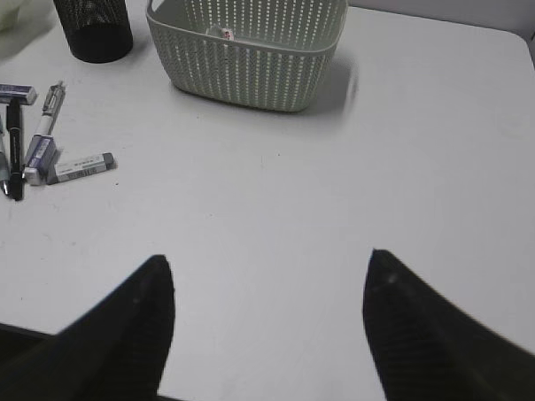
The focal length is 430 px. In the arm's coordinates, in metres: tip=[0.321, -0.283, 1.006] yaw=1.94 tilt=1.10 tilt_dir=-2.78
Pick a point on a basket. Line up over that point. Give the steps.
Basket: pixel (247, 53)
Spot straight below the gripper: below the image
Offset right in the image ≈ -0.017 m
Offset up in the image ≈ 0.330 m
Image right, in the arm's axes = (cos(yaw), sin(yaw)) = (cos(1.94), sin(1.94)) = (-0.361, 0.933)
Image up, in the arm's axes = (-sin(yaw), cos(yaw)) = (-0.933, -0.361)
Move = offset right × image right + offset up × image up = -0.017 × (-0.361, 0.933) + 0.330 × (-0.933, -0.361) = (-0.302, -0.135) m
Target = tip + move = (0.321, -0.283) + (-0.302, -0.135) = (0.019, -0.418) m
Distance to move = √((-0.302)² + (-0.135)²) = 0.331 m
Lined up to begin with (within 0.02 m)? 0.331 ≥ 0.02, so no
